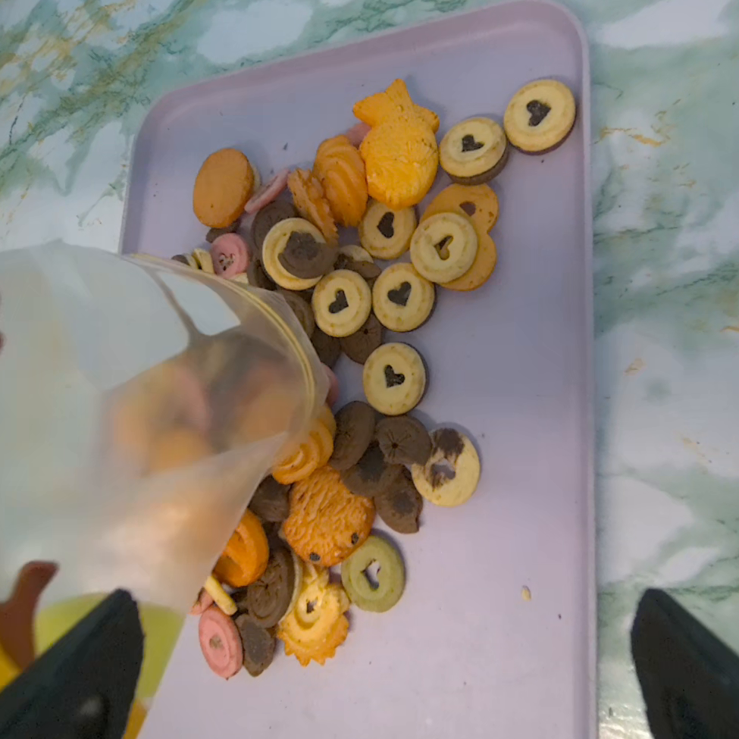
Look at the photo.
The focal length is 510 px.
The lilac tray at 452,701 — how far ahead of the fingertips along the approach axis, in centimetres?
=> 6
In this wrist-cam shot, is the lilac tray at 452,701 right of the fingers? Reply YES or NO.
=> YES
